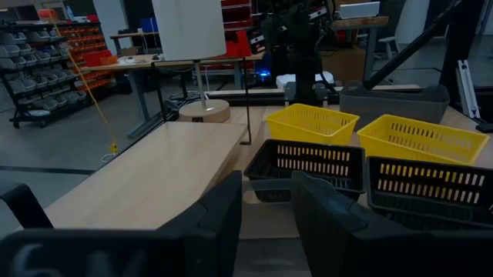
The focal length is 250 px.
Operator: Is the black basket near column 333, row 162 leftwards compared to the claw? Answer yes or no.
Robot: No
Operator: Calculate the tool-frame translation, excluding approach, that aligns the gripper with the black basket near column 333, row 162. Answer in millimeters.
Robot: 126 millimeters right, then 116 millimeters down.
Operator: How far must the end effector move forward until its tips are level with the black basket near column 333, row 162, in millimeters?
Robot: About 271 millimeters.
